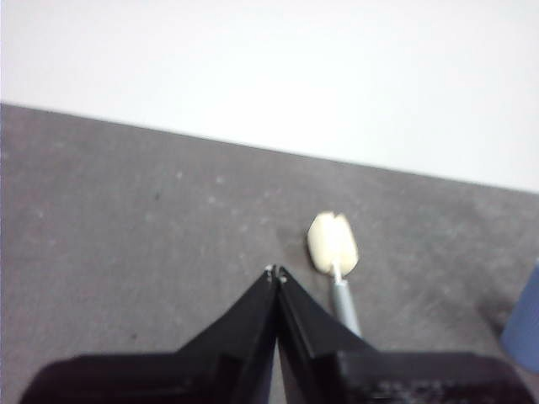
After mirroring the image left-to-right, is the blue cup seen at (524,327) on the left or right side?
1) left
2) right
1) left
If I put my fingers on the left side of the blue cup seen at (524,327), from the camera's view, are they between the blue cup seen at (524,327) and the brush seen at (334,252)?
1) yes
2) no
1) yes
